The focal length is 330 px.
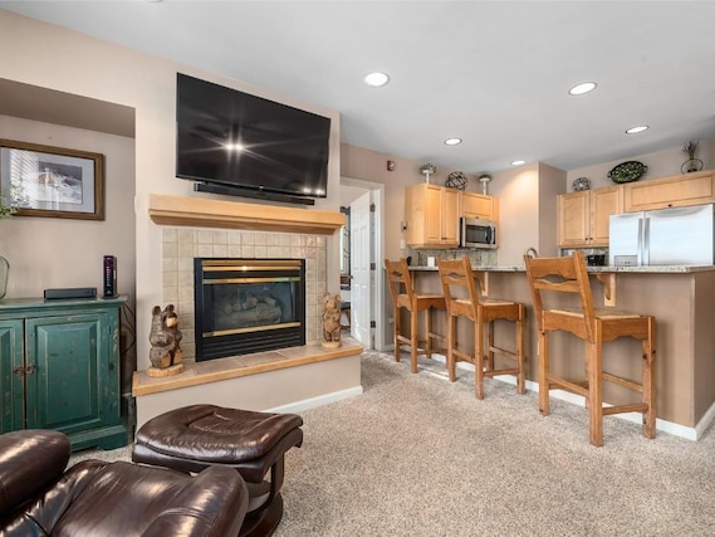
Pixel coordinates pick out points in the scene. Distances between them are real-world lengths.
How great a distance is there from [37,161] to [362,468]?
2.85m

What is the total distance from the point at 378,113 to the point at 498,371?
2488mm

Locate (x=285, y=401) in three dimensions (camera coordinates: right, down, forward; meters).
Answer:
(-0.53, 0.97, 2.41)

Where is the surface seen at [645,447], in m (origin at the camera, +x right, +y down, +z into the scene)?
(1.67, 1.04, 1.97)

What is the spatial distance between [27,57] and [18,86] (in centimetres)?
17

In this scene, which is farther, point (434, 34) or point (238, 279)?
point (238, 279)

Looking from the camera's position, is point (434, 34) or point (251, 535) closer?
point (251, 535)

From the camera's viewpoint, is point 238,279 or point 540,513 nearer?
point 540,513

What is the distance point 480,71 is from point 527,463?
8.45ft

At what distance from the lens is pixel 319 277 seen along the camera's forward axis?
2.93 meters

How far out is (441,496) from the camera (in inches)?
60.6

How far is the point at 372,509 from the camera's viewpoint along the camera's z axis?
1.45 m

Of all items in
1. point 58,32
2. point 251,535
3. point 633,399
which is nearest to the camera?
point 251,535

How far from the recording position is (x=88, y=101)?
201 centimetres

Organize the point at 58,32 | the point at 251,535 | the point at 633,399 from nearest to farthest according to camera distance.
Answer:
the point at 251,535, the point at 58,32, the point at 633,399

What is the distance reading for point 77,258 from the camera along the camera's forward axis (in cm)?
231

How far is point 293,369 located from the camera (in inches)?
96.0

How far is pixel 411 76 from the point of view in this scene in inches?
98.6

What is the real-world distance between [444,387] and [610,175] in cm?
386

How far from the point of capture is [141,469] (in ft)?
3.45

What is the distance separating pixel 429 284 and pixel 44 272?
342cm

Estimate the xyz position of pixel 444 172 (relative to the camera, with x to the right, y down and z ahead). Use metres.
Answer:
(1.25, -1.38, 4.82)

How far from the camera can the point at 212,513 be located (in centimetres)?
73
